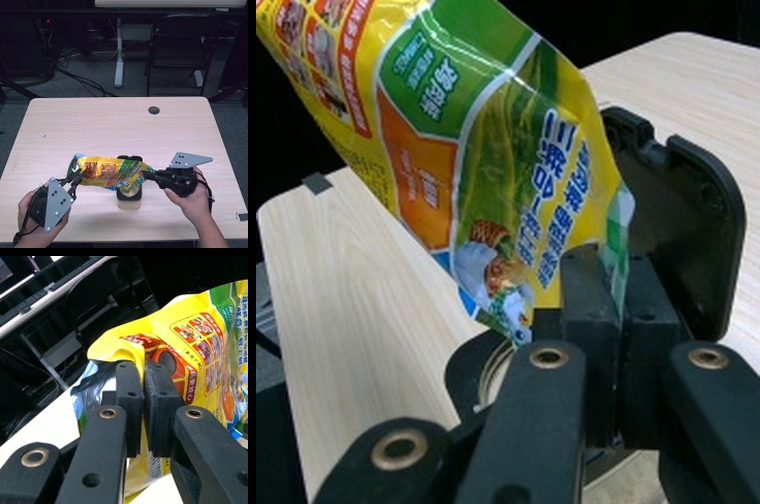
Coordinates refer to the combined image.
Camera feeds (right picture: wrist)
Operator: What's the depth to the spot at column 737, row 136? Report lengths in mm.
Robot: 416 mm.
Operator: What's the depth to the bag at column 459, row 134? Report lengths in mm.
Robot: 110 mm.
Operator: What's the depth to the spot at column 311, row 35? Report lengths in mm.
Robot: 132 mm.
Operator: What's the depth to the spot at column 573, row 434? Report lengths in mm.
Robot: 56 mm.
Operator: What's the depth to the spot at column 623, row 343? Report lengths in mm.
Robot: 82 mm.
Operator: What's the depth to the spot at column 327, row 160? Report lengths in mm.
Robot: 1284 mm.
